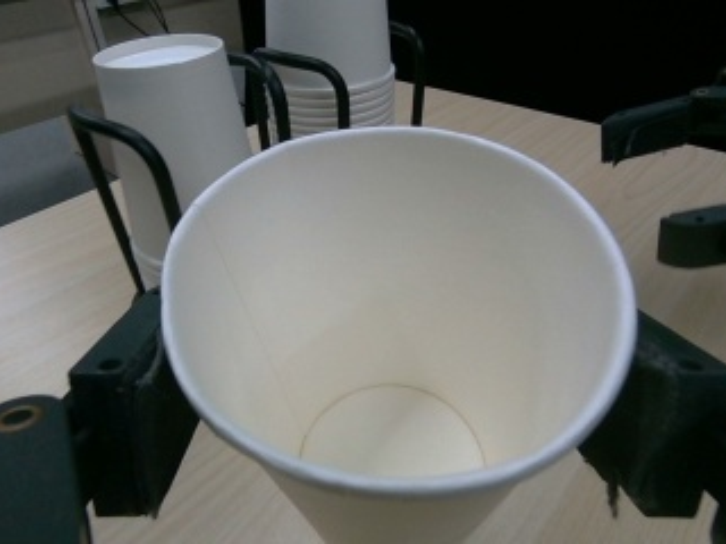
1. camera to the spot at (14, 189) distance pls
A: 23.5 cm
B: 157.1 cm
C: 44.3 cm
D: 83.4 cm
B: 157.1 cm
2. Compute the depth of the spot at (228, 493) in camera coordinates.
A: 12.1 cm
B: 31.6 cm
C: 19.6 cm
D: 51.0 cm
C: 19.6 cm
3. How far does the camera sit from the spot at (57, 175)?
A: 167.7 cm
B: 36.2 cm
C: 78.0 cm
A: 167.7 cm
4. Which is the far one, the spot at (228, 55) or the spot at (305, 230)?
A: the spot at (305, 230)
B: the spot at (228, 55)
B: the spot at (228, 55)
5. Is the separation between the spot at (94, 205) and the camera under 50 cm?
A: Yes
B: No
A: Yes
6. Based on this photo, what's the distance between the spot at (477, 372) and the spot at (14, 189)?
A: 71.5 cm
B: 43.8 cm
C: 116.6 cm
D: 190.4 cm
D: 190.4 cm
